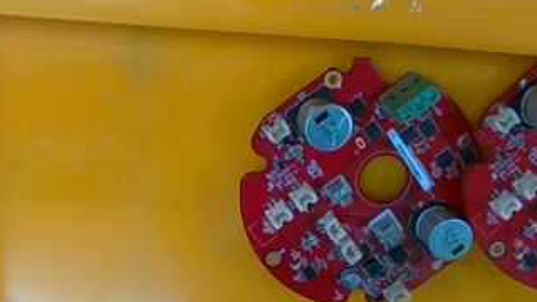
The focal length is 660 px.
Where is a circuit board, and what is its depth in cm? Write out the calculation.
Position in the image: (312, 223)
Edges: (351, 290), (365, 59)
Apparent size = √((365 − 351)² + (290 − 59)²) = 231 px
Actual size ≈ 8.7 cm
Depth = focal length × actual size / apparent size = 660 × 8.7 / 231 = 24.9 cm
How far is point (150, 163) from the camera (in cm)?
24.9
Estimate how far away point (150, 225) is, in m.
0.259
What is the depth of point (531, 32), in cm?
16.7
